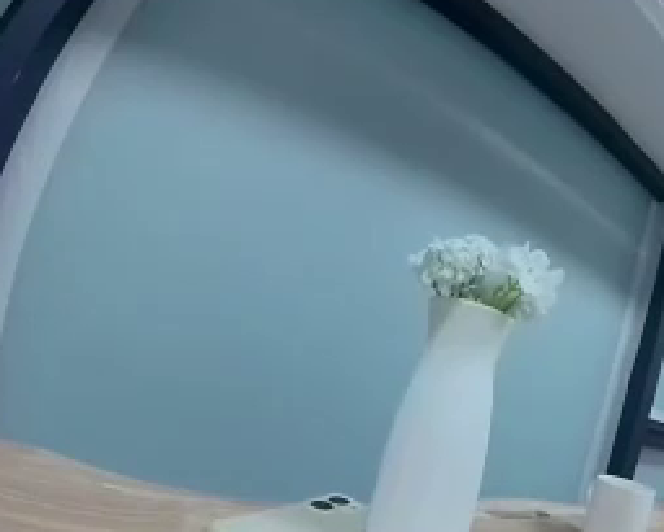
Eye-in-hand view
Taking depth into account, pixel <486, 63> and pixel <530, 48> are 0.12 m apart.
The depth of pixel <527, 374> is 0.89 m.
Out of pixel <478, 380> and pixel <530, 48>, the one further from the camera is pixel <530, 48>.
From where the picture was taken, pixel <444, 58> is about 0.91 m away.
The vector from pixel <527, 374> to pixel <444, 58> has a length of 0.81 m.
Weighing pixel <486, 63> against pixel <649, 32> for camera distance, the nearer is pixel <649, 32>.
Between pixel <478, 380> and pixel <649, 32>, the distance is 0.93 m.
